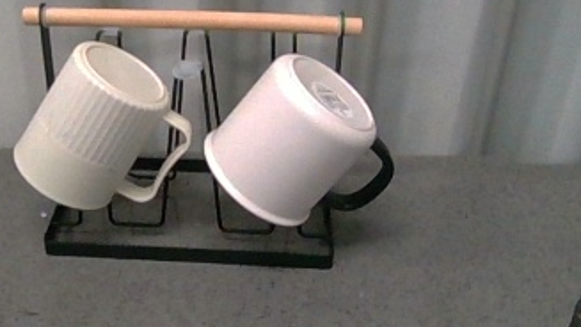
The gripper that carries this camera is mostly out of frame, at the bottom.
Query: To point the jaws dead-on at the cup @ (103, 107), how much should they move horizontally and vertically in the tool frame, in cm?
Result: 7.6 centimetres left, 13.6 centimetres down
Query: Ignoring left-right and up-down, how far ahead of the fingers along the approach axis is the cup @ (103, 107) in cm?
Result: about 34.3 centimetres
